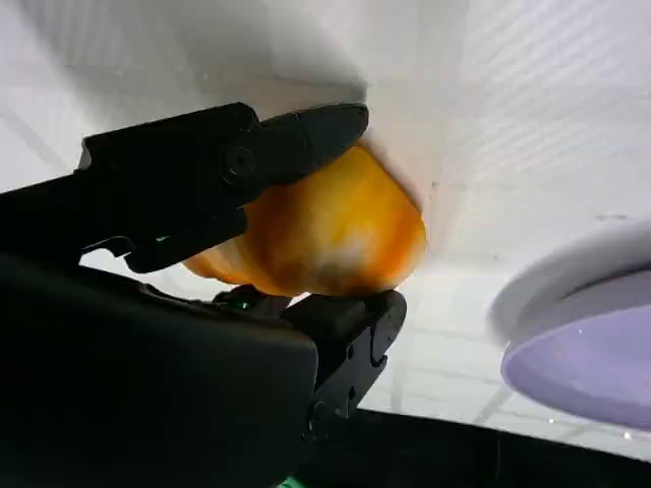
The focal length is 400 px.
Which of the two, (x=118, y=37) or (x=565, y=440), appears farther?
(x=565, y=440)

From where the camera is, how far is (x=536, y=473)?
0.671m

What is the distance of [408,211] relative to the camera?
14.4 centimetres

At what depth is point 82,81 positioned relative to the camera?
14.3 centimetres

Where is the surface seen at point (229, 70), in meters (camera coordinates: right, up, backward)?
(-0.031, 0.056, -0.126)

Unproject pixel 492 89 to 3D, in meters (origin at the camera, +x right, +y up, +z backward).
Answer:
(0.047, 0.044, -0.111)

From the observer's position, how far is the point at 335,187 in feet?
0.370

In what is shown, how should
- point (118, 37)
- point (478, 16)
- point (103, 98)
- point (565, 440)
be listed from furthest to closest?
point (565, 440), point (103, 98), point (118, 37), point (478, 16)

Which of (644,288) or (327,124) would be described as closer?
(327,124)

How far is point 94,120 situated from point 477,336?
0.769 ft

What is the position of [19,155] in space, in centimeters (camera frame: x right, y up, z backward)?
(-14.9, 4.5, -19.2)

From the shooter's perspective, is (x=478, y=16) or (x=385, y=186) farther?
(x=385, y=186)

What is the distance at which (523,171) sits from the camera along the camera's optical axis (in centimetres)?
13.2

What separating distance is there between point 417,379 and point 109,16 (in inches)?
13.07

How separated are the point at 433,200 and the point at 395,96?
0.049 m

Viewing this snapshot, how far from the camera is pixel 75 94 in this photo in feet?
0.491

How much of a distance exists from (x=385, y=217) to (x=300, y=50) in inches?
2.20

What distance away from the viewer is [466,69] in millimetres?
108

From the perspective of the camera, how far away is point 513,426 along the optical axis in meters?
0.421

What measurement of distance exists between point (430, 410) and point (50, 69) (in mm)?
436

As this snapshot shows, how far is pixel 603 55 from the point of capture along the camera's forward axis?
0.096 m

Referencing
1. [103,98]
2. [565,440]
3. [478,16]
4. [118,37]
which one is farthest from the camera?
[565,440]

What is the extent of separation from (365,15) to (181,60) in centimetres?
6.1
